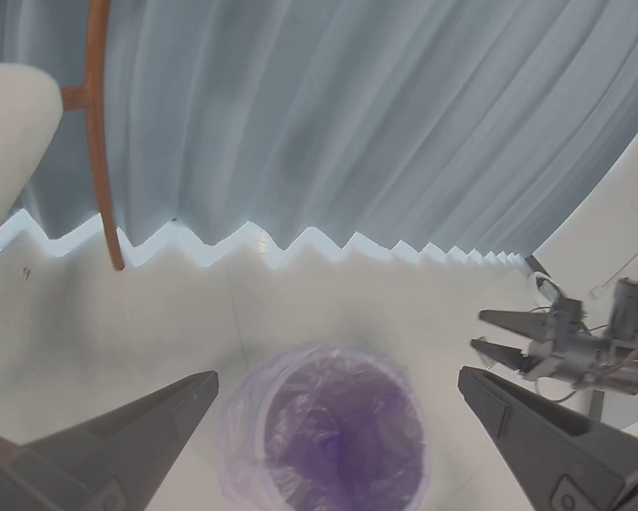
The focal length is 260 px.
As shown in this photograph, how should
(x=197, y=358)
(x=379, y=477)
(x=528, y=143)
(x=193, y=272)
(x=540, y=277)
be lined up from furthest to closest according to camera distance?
(x=540, y=277) > (x=528, y=143) > (x=193, y=272) > (x=197, y=358) > (x=379, y=477)

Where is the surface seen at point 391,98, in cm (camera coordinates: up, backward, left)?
(37.5, -54.8, -17.0)

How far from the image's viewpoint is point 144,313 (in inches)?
18.90

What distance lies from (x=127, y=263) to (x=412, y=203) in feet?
2.709

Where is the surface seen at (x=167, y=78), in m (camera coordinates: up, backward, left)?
(0.288, -0.343, 0.255)

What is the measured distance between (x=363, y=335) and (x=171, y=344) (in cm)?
46.0

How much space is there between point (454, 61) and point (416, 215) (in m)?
0.492

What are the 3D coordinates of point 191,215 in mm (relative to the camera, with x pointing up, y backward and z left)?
(95, -586, 305)

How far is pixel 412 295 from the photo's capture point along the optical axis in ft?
2.891

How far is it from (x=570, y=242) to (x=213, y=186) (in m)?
2.357

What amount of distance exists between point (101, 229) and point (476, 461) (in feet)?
3.717

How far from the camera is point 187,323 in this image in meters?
0.509

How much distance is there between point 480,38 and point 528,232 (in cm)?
145.6

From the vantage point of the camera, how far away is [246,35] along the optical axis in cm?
32.1

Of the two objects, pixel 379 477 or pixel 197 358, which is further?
pixel 197 358

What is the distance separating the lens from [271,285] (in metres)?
0.671

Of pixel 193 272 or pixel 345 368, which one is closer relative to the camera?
pixel 345 368

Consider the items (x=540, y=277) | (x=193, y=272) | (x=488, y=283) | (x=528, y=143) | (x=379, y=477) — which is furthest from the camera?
(x=540, y=277)

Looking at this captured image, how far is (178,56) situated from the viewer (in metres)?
0.329

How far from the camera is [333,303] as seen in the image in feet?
2.344

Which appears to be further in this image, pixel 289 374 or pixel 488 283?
pixel 488 283

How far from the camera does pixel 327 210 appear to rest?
79.5 centimetres

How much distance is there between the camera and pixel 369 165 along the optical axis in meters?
0.667
